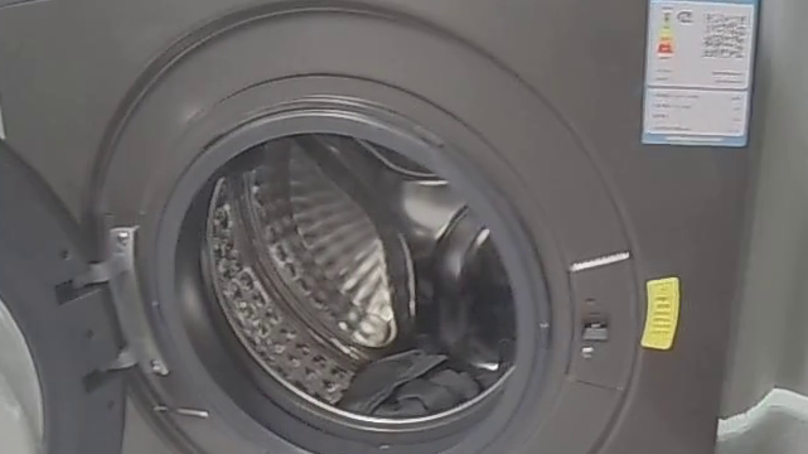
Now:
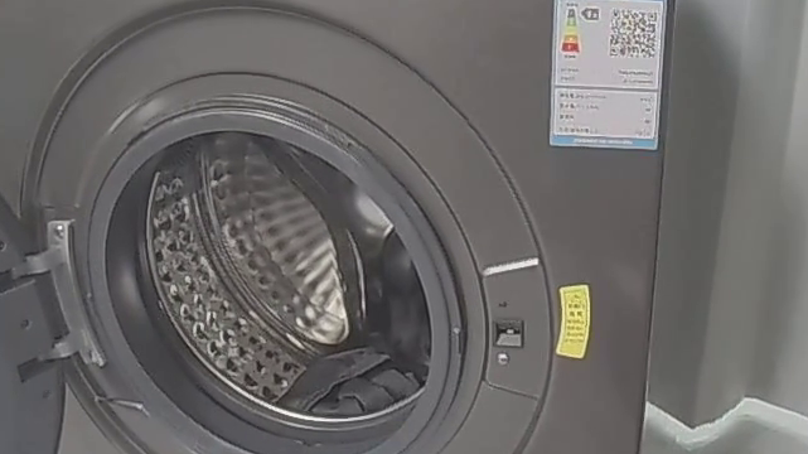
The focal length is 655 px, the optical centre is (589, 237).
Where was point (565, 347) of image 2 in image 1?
[651, 339]
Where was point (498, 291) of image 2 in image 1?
[586, 286]
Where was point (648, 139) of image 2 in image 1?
[737, 136]
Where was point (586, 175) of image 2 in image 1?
[676, 172]
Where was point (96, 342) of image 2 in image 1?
[159, 351]
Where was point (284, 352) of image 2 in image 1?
[330, 356]
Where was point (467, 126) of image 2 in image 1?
[561, 126]
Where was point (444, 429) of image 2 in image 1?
[527, 424]
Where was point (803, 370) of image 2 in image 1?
out of view
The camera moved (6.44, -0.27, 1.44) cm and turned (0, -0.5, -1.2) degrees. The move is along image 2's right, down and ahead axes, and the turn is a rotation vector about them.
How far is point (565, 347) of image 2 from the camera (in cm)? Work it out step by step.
Same point in image 1: (651, 339)
Lens distortion: small
Corrected for the turn = (651, 339) rotated by (0, 0.5, 1.2) degrees = (655, 340)
Disparity in x = 655 − 565 = 90 px
Pixels from centre = 655 − 589 = 66 px
Depth = (focal length × move right − pixels from centre × move ahead) ÷ disparity = (655 × 6.44 − 66 × 1.44) ÷ 90 = (4218.2 − 95.04) ÷ 90 = 4123.16 ÷ 90 = 45.8 cm
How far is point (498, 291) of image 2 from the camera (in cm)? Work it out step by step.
Same point in image 1: (586, 286)
Lens distortion: small
Corrected for the turn = (586, 286) rotated by (0, 0.5, 1.2) degrees = (591, 286)
Disparity in x = 591 − 498 = 93 px
Pixels from centre = 591 − 589 = 2 px
Depth = (focal length × move right − pixels from centre × move ahead) ÷ disparity = (655 × 6.44 − 2 × 1.44) ÷ 93 = (4218.2 − 2.88) ÷ 93 = 4215.32 ÷ 93 = 45.3 cm
